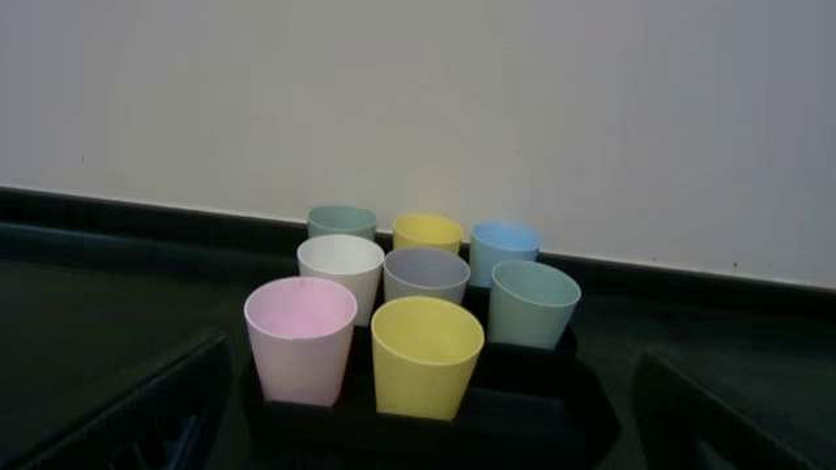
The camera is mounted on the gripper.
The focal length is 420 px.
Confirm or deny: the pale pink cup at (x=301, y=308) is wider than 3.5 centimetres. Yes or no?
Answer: yes
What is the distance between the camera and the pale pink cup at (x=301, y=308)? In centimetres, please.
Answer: 32.3
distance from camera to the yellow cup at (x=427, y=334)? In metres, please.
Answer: 0.319
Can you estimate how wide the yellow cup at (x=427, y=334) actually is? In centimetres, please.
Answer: 6.4
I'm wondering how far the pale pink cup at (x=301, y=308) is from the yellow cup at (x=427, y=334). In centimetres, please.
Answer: 9.8
